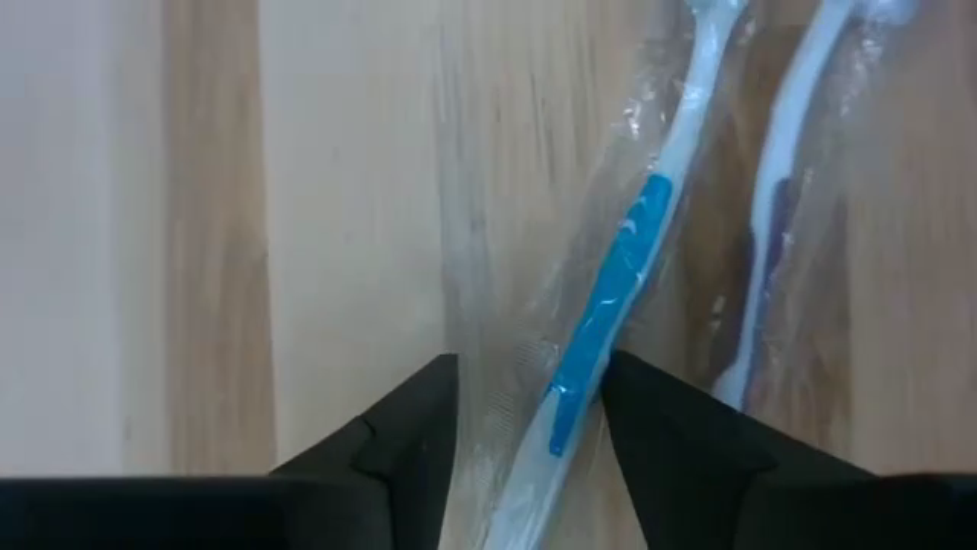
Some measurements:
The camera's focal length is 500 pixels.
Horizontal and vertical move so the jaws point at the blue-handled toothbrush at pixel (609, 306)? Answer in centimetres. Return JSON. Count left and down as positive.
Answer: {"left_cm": -1.4, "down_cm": -1.7}
